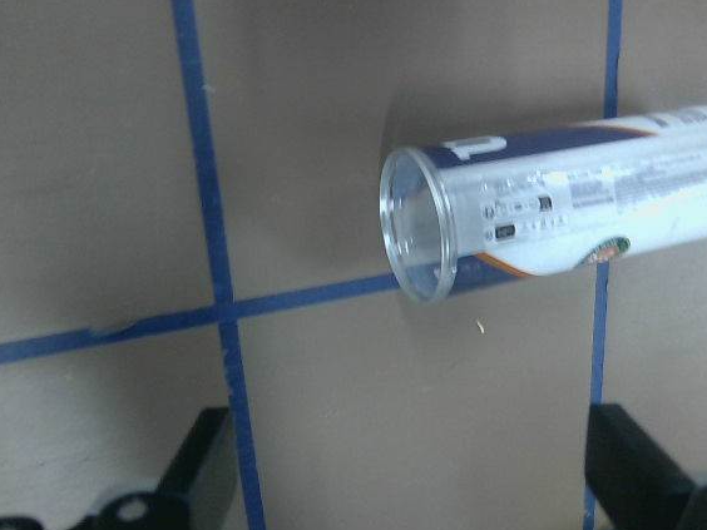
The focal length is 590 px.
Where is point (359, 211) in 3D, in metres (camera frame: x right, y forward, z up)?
(0.003, 0.312, 0.029)

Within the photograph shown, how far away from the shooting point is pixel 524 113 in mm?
329

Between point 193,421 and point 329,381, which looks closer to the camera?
point 193,421

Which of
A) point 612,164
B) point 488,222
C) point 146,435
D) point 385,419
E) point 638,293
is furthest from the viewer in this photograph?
point 638,293

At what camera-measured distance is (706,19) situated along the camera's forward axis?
1.158 feet

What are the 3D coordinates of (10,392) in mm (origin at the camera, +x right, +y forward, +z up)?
(-162, 279, -60)

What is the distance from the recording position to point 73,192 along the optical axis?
26.6 centimetres

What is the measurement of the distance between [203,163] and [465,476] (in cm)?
25.7

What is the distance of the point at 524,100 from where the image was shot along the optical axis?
12.89 inches

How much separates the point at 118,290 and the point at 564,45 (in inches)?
10.64

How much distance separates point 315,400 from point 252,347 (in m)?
0.050

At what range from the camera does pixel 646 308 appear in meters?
0.396

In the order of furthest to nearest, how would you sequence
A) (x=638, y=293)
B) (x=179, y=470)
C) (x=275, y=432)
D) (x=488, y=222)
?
(x=638, y=293)
(x=275, y=432)
(x=488, y=222)
(x=179, y=470)

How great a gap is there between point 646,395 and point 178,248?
34.0cm

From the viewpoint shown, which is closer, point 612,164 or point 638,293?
point 612,164

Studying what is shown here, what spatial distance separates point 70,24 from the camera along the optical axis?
0.251 metres

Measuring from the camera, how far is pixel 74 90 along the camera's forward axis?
0.257 metres

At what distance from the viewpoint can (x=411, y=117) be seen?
30.8 cm

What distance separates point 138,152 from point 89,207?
3.3 centimetres

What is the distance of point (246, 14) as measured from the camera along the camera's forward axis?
271 millimetres

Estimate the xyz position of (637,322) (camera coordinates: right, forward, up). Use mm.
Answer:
(195, 397, -40)

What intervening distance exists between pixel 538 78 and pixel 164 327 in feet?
0.792

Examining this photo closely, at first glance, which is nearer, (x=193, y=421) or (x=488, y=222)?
(x=488, y=222)
